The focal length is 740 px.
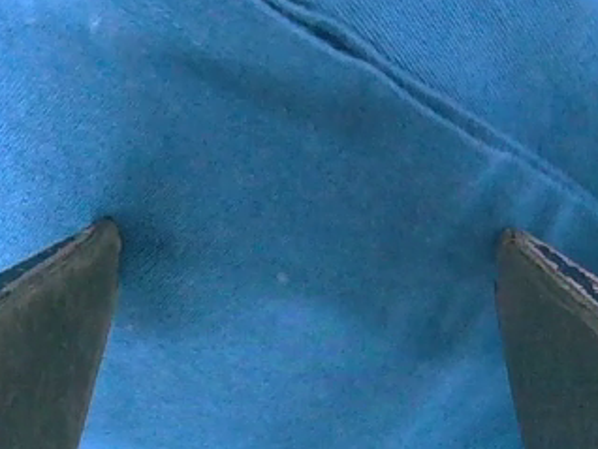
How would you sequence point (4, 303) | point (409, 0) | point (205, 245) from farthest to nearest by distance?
point (205, 245) > point (409, 0) > point (4, 303)

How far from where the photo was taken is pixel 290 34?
13.0cm

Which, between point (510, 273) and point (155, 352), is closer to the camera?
point (510, 273)

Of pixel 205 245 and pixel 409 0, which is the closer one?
pixel 409 0

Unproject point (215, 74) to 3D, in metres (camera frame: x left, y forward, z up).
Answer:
(0.015, 0.134, 0.028)

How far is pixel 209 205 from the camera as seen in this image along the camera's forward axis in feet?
0.479

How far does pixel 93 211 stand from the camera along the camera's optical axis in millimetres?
147

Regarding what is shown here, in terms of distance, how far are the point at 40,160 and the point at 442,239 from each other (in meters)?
0.080

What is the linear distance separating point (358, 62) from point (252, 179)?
0.031 m

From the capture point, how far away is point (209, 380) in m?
0.163

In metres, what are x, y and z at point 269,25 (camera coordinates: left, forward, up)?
(0.005, 0.129, 0.036)

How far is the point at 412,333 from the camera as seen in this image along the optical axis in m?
0.156

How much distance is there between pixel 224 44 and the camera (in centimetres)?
13.1

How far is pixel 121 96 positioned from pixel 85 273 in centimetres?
3.3

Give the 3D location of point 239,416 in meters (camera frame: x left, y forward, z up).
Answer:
(0.013, 0.167, -0.042)

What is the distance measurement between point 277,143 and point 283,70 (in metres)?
0.015

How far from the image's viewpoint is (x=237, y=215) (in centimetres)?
14.6

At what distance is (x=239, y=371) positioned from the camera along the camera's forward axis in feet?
0.531

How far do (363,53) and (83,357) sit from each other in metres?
0.073

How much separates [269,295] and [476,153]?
51 millimetres

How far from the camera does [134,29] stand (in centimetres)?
13.1

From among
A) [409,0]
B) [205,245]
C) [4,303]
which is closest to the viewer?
[4,303]
